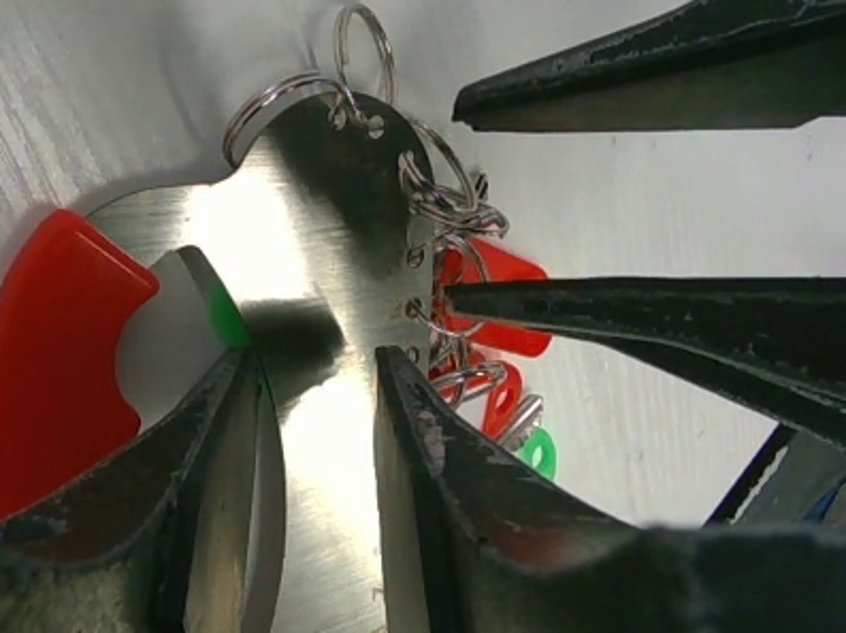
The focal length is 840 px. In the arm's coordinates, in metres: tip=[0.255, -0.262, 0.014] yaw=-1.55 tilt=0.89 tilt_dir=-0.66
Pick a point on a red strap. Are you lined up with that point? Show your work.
Red strap: pixel (50, 414)
Where the gripper would land, going straight down: (288, 351)
Gap right in the image ≈ -0.045 m
Gap up in the image ≈ 0.001 m
Image right, in the arm's axes = (cos(yaw), sin(yaw)) = (cos(-1.55), sin(-1.55)) = (0.021, -1.000)
Image up, in the arm's axes = (-sin(yaw), cos(yaw)) = (1.000, 0.021)
Move = gap right × image right + gap up × image up = -0.045 × (0.021, -1.000) + 0.001 × (1.000, 0.021) = (0.000, 0.045) m
Goal = tip + move = (0.255, -0.262) + (0.000, 0.045) = (0.255, -0.217) m
Distance to move = √(0.000² + 0.045²) = 0.045 m
Lined up (within 0.02 m)? 0.045 ≥ 0.02, so no
